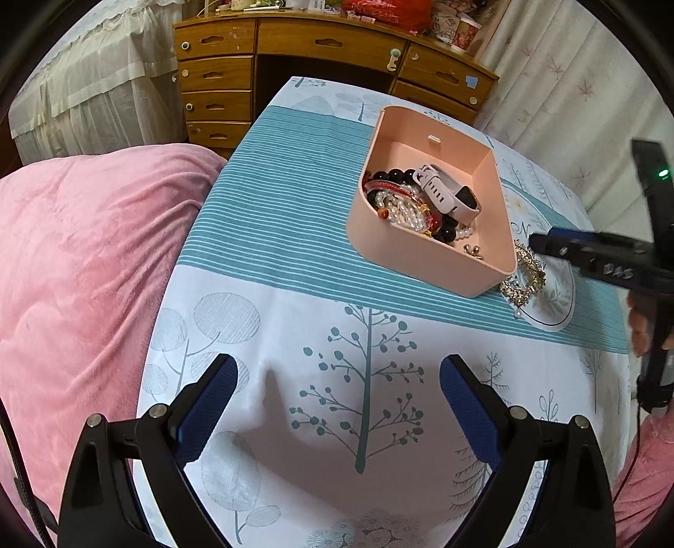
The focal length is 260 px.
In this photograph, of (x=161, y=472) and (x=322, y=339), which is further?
(x=322, y=339)

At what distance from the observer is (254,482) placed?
112 millimetres

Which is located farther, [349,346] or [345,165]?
[345,165]

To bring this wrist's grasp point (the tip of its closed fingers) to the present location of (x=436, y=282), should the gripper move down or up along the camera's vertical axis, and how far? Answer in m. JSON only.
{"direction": "up", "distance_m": 0.037}

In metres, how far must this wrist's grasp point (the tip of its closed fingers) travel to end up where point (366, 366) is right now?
0.033

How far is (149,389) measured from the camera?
12.1 centimetres

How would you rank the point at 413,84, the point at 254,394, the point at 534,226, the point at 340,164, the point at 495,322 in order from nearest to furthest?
the point at 254,394
the point at 495,322
the point at 340,164
the point at 534,226
the point at 413,84

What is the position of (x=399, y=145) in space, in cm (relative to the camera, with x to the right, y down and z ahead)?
(7.1, -15.9, 25.6)

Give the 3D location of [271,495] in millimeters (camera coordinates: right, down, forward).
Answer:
(-37, 121, 110)

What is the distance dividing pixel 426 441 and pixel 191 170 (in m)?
0.492

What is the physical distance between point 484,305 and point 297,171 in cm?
19.7

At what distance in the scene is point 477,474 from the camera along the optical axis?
0.131 meters

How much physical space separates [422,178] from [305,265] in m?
0.124

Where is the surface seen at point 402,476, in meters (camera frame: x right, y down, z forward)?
(0.042, 0.119, 0.127)

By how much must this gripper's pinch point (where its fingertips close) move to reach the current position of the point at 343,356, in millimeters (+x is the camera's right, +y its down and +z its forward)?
(5, 8, 24)

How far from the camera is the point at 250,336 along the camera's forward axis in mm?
149

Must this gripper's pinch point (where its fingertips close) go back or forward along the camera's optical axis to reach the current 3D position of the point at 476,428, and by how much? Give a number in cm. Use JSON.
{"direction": "back", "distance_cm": 5.9}

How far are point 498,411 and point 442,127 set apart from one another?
0.272 meters

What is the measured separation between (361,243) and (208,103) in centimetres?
106.2

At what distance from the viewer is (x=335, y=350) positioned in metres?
0.155

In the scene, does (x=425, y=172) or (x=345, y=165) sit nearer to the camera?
(x=425, y=172)

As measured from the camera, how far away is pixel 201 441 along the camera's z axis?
72mm

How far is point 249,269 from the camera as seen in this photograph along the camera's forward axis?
16.7cm

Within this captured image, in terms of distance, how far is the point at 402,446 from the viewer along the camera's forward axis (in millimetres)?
135

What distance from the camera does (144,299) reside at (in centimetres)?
29.4

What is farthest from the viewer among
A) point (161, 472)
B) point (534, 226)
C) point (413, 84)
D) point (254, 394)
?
point (413, 84)

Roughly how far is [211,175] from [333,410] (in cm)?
44.7
